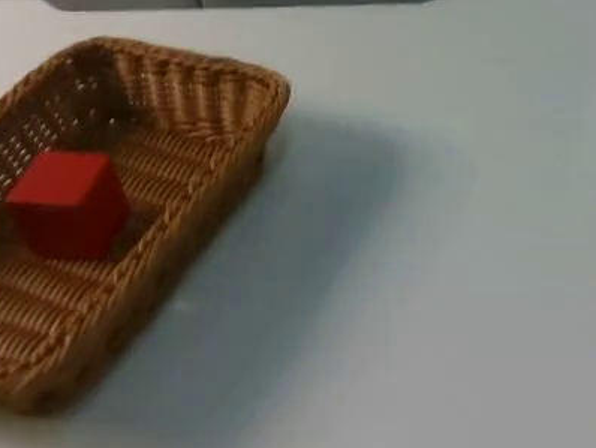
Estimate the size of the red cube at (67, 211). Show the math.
True span ≈ 7.1 cm
Endpoints: (67, 152), (67, 258)
Apparent span = 258 - 152 = 106 px
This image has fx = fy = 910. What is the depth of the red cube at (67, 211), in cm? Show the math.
Depth = focal length * true span / apparent span = 910 * 7.1 / 106 = 61.0 cm
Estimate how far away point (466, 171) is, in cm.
65.3
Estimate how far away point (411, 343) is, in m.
0.541
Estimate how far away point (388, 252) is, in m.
0.599
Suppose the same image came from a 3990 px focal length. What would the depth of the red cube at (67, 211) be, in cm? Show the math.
Depth = focal length * true span / apparent span = 3990 * 7.1 / 106 = 267.3 cm
